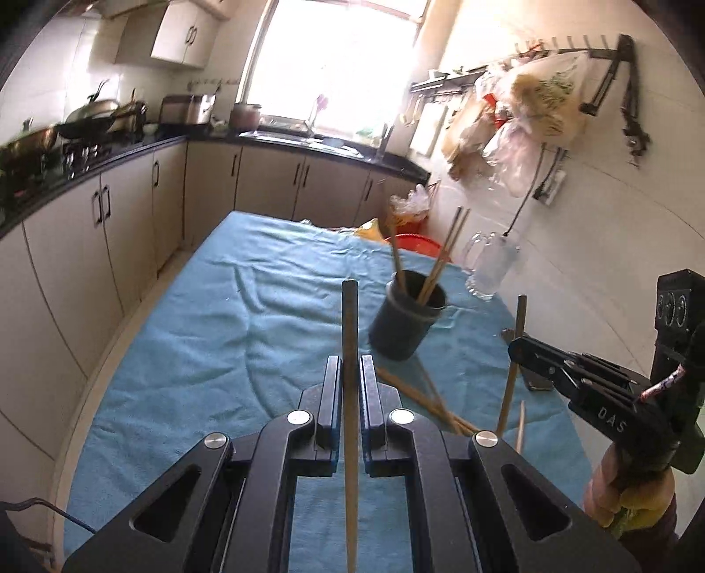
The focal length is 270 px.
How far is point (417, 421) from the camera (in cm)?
7.8
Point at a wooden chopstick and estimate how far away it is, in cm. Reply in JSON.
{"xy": [468, 428], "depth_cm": 29.5}
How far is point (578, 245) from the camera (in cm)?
49.6
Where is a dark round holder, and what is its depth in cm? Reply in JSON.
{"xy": [402, 321], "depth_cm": 33.0}
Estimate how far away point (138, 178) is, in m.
0.828
